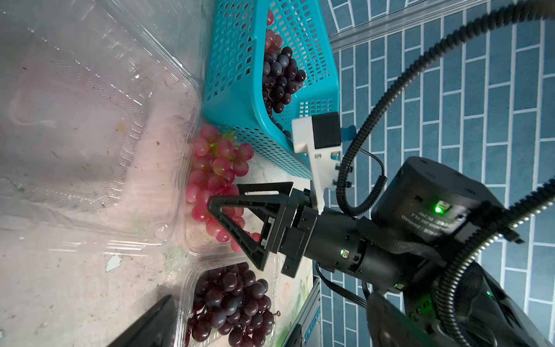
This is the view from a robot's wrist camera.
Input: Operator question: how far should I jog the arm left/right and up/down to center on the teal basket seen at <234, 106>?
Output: Left 0.037 meters / up 0.066 meters
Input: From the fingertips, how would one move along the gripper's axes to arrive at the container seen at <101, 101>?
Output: Left 0.135 meters / up 0.074 meters / forward 0.103 meters
